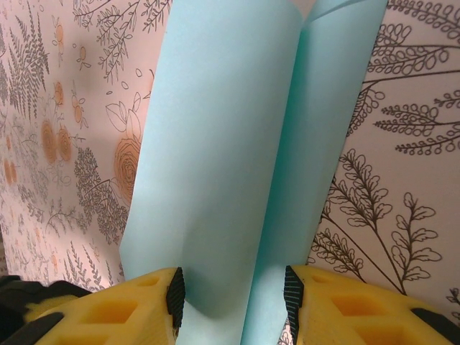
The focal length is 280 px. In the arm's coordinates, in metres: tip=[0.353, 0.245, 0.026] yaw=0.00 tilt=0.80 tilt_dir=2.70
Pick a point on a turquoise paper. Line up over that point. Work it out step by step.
Turquoise paper: pixel (336, 43)
Spot straight below the gripper: (236, 278)
Offset right in the image ≈ 0.027 m
Offset up in the image ≈ 0.072 m
Image right, in the arm's axes = (cos(yaw), sin(yaw)) = (cos(0.00), sin(0.00)) = (1.000, 0.000)
Image up, in the arm's axes = (-sin(yaw), cos(yaw)) = (0.000, 1.000)
Move = offset right × image right + offset up × image up = 0.027 × (1.000, 0.000) + 0.072 × (0.000, 1.000) = (0.027, 0.072) m
New position = tip + move = (0.353, 0.245) + (0.027, 0.072) = (0.380, 0.317) m
Length of the move = √(0.027² + 0.072²) = 0.077 m
Lined up before the move (within 0.02 m)? 0.077 ≥ 0.02, so no
